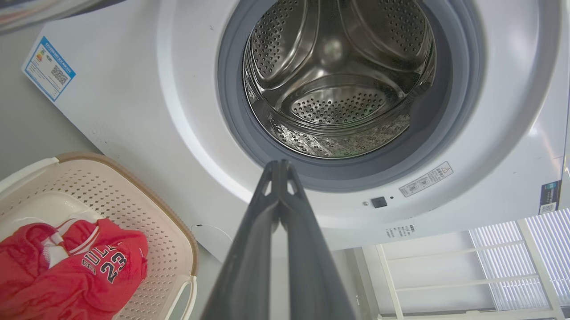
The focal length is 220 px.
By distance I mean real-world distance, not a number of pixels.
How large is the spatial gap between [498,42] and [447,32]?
2.29 inches

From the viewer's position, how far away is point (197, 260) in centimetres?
41.6

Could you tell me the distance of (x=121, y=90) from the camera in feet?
1.133

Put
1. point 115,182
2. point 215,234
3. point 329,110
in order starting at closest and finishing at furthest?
point 115,182
point 215,234
point 329,110

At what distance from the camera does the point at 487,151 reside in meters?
0.296

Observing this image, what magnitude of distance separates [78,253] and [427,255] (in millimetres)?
2260

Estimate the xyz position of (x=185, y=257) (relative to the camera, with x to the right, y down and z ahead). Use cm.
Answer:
(-19.1, 20.4, 42.8)

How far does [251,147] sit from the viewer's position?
15.02 inches

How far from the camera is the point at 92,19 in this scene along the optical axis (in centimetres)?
28.7

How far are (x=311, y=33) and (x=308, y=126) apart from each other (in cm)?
28.4

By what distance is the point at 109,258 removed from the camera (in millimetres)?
326

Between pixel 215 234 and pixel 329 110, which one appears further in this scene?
pixel 329 110

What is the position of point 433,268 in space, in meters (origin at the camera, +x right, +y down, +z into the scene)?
(1.285, 0.986, 1.829)

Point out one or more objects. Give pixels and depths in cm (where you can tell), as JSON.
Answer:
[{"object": "white slatted rack", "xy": [481, 262]}, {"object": "basket", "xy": [147, 209], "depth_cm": 40.0}, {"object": "clothes", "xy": [66, 270], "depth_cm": 29.3}]

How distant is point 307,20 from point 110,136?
1.764 feet

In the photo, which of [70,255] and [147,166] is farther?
[147,166]

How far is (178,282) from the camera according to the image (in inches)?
15.81

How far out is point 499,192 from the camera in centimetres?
31.3
